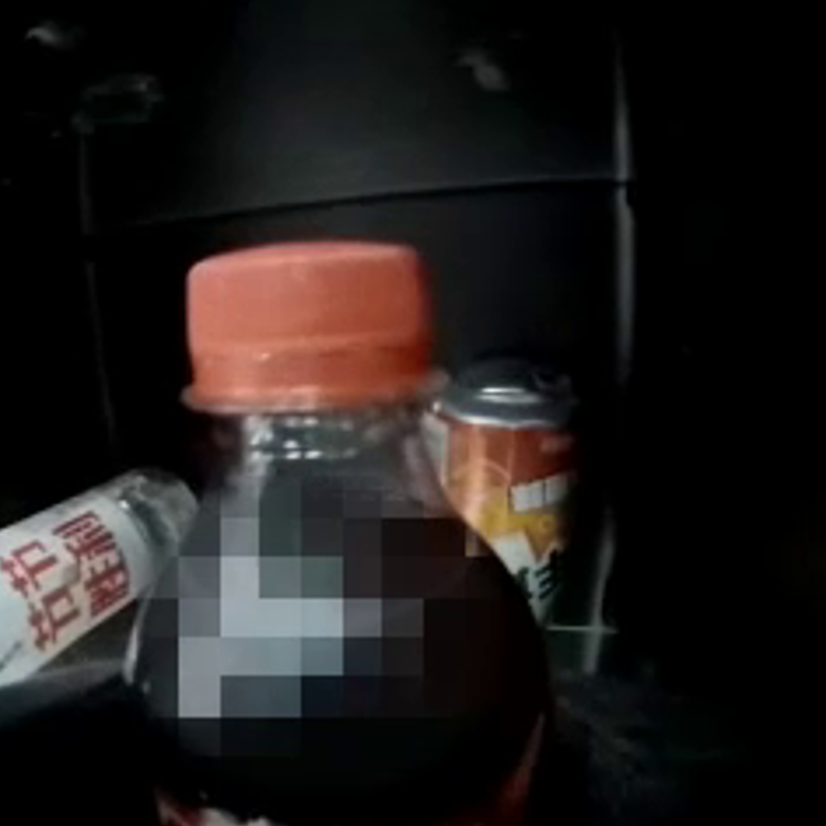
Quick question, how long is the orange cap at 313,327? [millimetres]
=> about 31 millimetres
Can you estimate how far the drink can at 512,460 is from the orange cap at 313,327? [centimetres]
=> about 16.7 centimetres
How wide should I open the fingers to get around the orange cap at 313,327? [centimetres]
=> about 2.0 centimetres
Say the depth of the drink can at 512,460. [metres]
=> about 0.207 metres
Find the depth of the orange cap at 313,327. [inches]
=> about 2.4 inches
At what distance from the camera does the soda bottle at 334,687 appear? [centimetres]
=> about 6.1 centimetres
